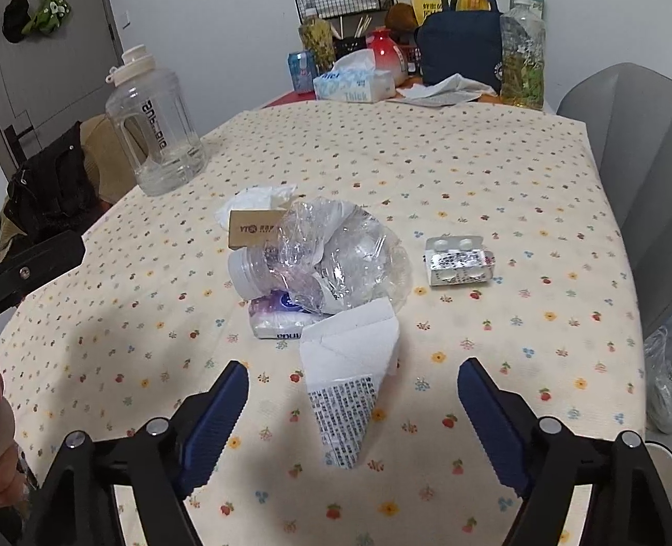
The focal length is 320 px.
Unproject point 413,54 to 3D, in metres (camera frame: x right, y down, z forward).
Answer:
(0.196, -0.578, 0.676)

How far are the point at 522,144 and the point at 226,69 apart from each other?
1.22 meters

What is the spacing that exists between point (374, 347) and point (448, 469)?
0.07m

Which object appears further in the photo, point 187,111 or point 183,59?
point 183,59

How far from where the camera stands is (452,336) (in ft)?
0.58

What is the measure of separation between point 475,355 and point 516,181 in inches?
8.33

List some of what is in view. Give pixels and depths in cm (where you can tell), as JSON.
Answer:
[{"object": "folded white printed paper", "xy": [345, 376], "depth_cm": 13.2}, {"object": "flowered tablecloth", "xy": [506, 191], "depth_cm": 27.2}, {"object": "grey chair", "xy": [661, 170]}, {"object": "crushed clear plastic bottle", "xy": [340, 252]}, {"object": "purple-and-white packet", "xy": [279, 317], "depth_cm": 19.1}, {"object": "blister pack", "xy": [460, 260], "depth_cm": 18.9}]

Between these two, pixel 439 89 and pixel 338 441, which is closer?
pixel 338 441

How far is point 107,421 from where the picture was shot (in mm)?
166

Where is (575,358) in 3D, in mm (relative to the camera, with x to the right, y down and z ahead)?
(142, 51, 145)

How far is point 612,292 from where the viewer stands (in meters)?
0.17

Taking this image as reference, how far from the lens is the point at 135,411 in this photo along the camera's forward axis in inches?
6.76

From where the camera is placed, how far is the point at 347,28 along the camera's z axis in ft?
2.29

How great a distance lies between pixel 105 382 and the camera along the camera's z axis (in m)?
0.19

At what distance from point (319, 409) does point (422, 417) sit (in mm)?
56

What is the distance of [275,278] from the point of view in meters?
0.18

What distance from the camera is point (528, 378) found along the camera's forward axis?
5.77 inches

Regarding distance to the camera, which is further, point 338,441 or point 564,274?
point 564,274
